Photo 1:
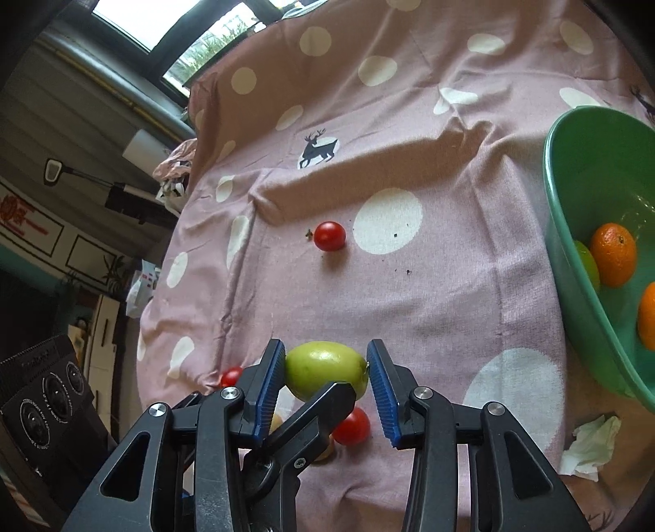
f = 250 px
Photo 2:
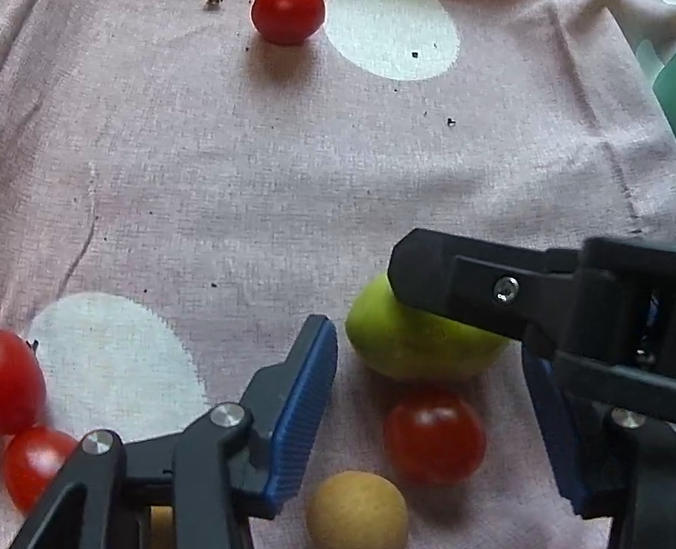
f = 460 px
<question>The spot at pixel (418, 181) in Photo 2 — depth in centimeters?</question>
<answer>16.0 cm</answer>
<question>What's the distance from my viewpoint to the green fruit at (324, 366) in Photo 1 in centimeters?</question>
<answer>10.6 cm</answer>
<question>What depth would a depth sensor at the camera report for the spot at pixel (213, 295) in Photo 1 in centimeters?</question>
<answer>31.0 cm</answer>
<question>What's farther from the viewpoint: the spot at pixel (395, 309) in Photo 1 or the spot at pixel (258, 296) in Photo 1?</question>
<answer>the spot at pixel (258, 296) in Photo 1</answer>
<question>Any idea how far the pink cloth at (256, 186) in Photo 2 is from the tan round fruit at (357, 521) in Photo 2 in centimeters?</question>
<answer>10.3 cm</answer>
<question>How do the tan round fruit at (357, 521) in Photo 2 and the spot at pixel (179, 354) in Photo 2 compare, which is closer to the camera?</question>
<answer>the tan round fruit at (357, 521) in Photo 2</answer>
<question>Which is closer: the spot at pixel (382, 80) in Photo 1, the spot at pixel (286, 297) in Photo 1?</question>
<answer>the spot at pixel (286, 297) in Photo 1</answer>
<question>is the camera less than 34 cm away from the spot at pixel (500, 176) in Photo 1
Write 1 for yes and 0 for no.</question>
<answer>1</answer>
